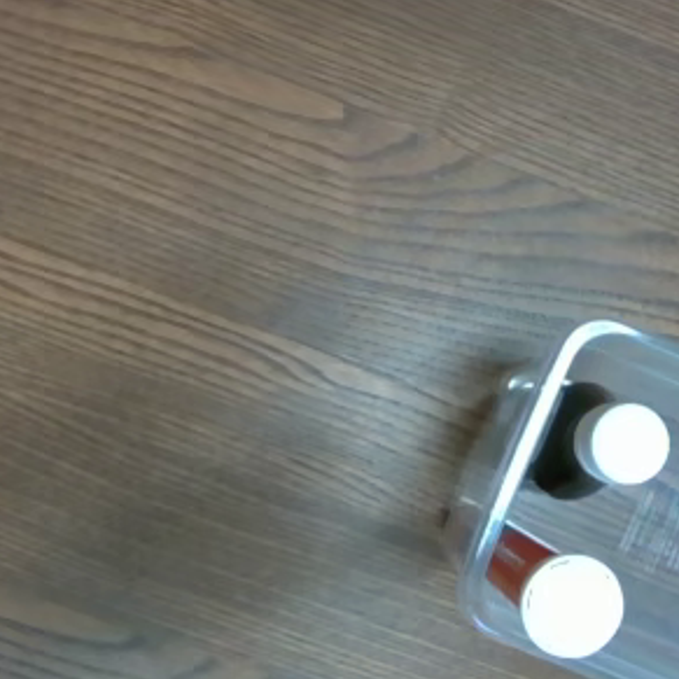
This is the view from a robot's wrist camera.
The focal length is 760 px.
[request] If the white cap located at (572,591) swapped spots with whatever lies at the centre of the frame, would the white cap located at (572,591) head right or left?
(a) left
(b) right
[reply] a
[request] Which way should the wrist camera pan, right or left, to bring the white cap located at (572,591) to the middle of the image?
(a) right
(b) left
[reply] a
